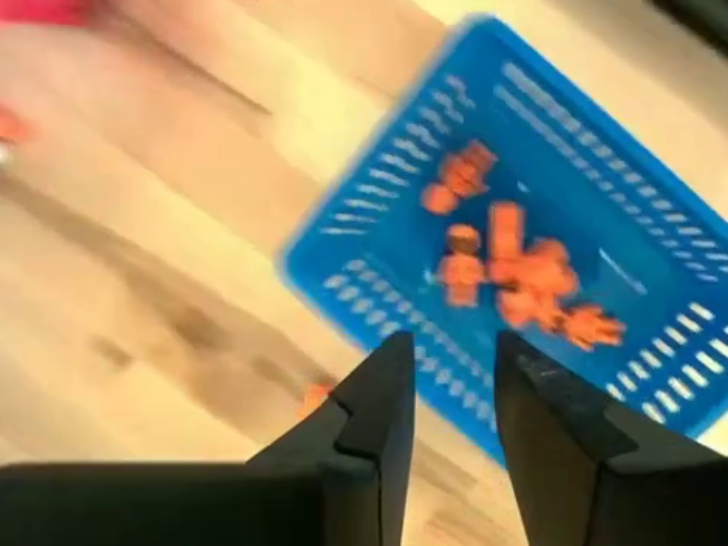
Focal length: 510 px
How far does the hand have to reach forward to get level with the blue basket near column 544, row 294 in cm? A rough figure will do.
10 cm
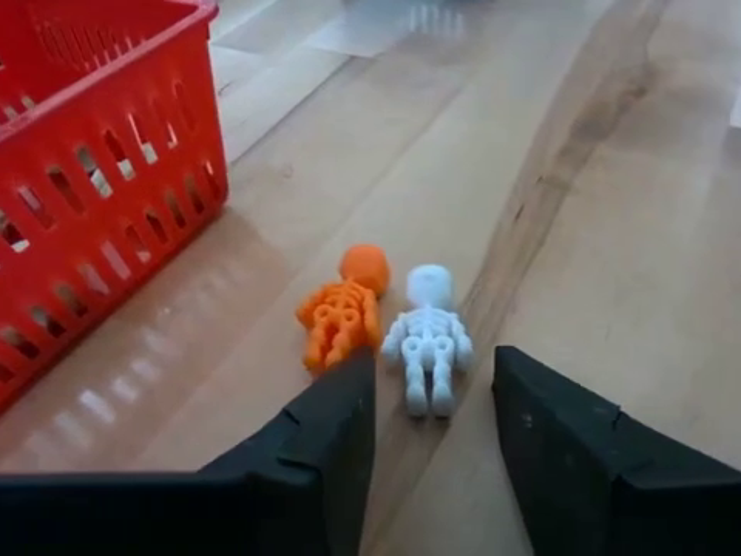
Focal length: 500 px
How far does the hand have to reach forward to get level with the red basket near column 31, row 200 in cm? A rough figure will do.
1 cm
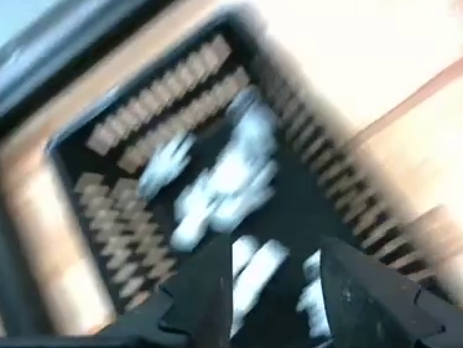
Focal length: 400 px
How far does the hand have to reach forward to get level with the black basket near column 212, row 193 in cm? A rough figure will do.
9 cm
